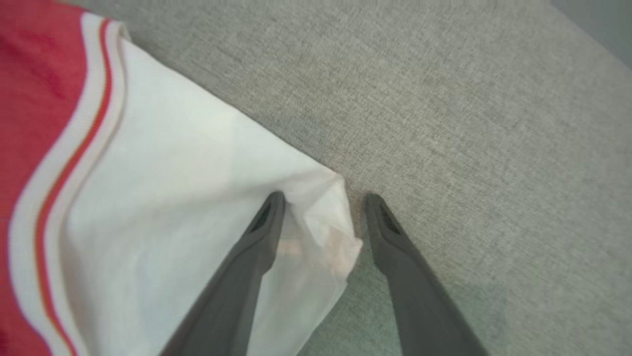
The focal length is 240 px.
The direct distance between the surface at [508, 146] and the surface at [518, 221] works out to 3.2 cm.
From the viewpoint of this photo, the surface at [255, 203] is 9.4 cm away.
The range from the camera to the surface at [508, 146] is 10.0 cm.
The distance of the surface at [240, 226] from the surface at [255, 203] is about 1.0 cm.
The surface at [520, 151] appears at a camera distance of 10.0 cm.
